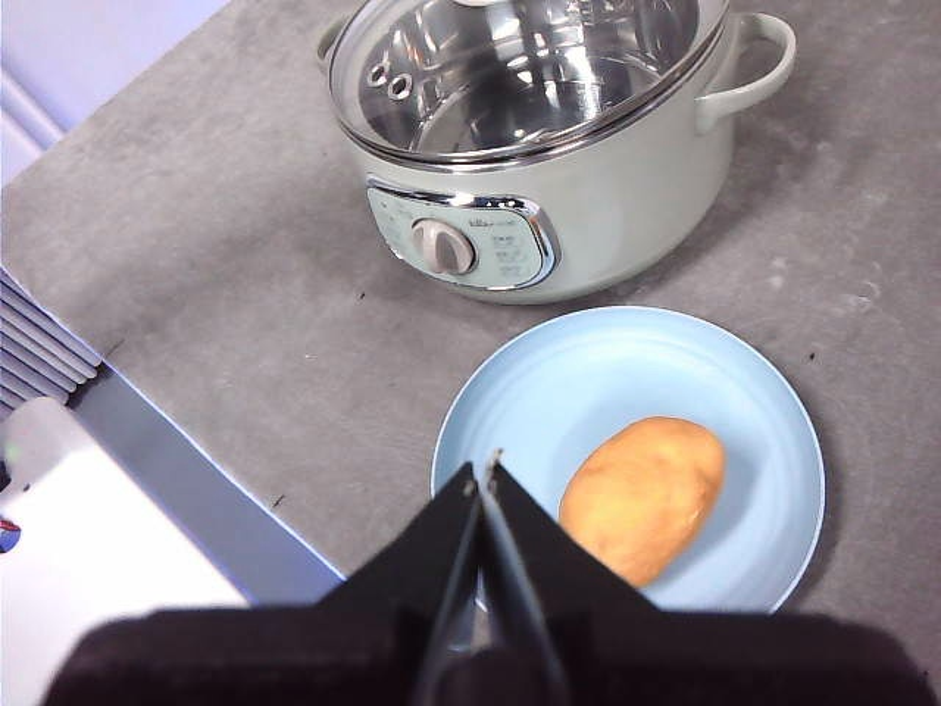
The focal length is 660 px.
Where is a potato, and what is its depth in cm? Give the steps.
Pixel: (644, 497)
Opposite edges: (597, 448), (697, 531)
Size in pixels = sqrt((697 - 597)^2 + (531 - 448)^2) = 130 px
Real size: about 5.8 cm
Distance = focal length * real size / size in pixels = 660 * 5.8 / 130 = 29.4 cm
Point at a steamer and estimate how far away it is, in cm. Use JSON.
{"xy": [587, 190], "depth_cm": 34.5}
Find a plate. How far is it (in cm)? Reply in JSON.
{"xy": [587, 383], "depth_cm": 39.8}
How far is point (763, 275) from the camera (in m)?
0.41
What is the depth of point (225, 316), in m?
0.51
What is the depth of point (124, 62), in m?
1.28
